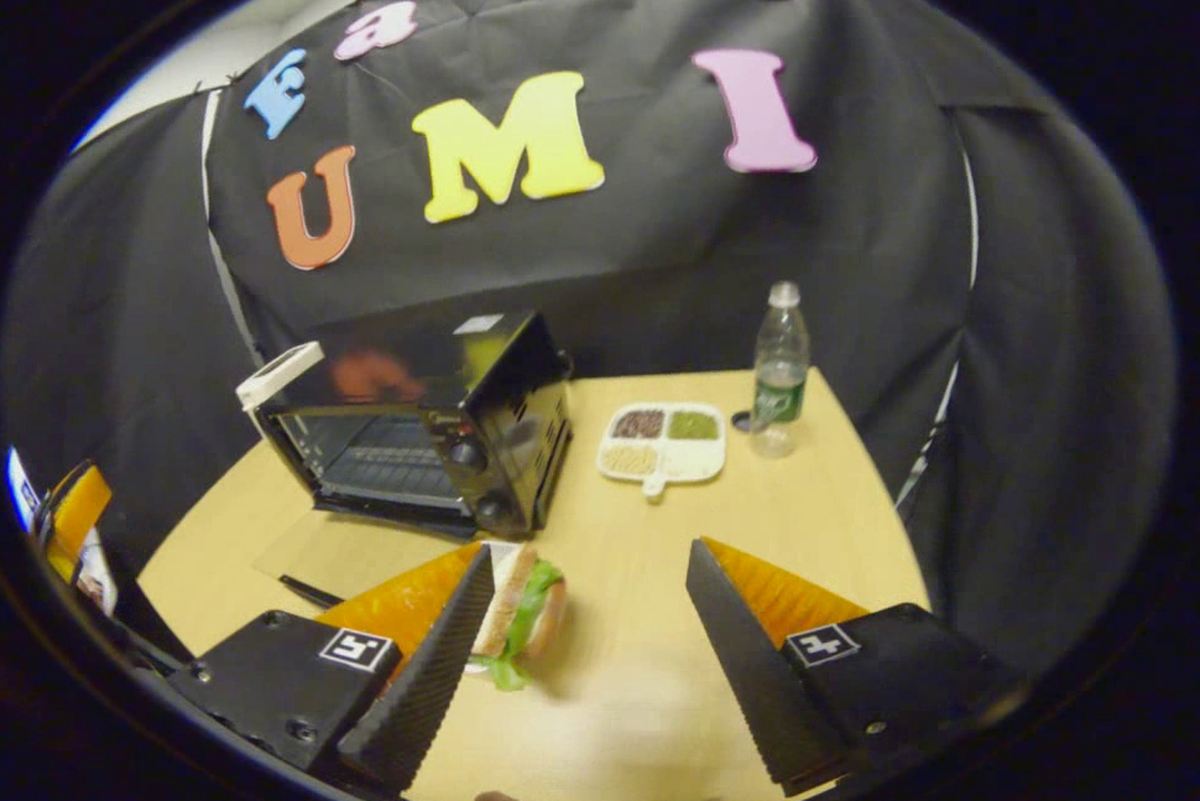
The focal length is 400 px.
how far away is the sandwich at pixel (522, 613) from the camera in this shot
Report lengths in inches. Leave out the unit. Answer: 8.6
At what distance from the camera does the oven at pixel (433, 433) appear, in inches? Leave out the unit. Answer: 12.7
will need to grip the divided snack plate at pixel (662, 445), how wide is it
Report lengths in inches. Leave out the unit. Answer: 6.2
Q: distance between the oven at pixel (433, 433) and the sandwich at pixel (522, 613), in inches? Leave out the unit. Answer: 7.2
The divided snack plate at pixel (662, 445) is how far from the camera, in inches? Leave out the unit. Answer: 19.4
